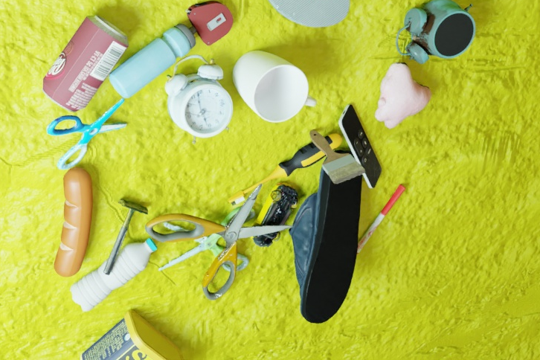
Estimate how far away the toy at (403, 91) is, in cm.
104.4
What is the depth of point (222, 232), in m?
1.004
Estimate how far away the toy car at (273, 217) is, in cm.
105.1
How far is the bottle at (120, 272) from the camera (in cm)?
98.3
